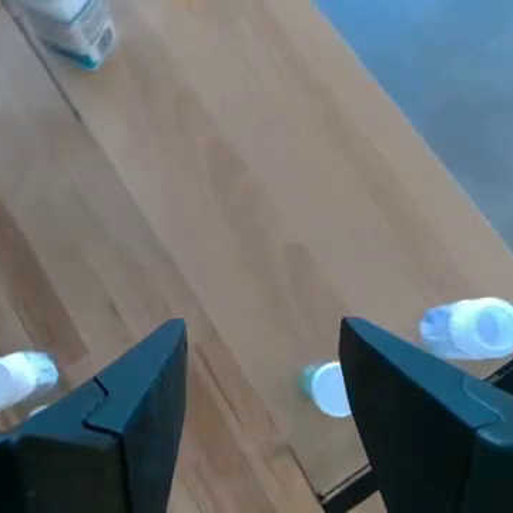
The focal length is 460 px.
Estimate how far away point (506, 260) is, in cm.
30.8
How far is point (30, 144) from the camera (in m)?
0.485
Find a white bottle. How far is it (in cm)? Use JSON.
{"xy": [470, 327], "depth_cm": 24.6}
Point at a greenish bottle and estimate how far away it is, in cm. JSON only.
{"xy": [328, 388], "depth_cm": 23.6}
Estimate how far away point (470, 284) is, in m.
0.305
